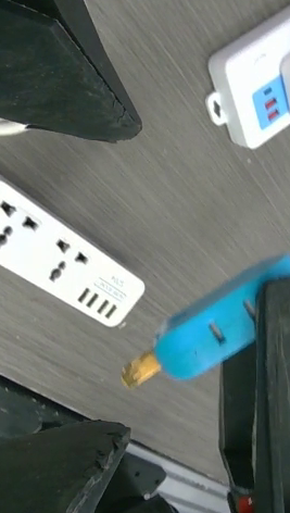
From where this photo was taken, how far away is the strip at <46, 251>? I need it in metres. 0.348
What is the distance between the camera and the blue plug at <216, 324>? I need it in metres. 0.142
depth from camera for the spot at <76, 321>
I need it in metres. 0.421
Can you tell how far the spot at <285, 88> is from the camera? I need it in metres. 0.386
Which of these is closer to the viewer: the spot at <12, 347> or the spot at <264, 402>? spot at <264, 402>
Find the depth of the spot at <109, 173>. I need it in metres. 0.381
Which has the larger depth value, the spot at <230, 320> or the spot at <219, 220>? spot at <219, 220>
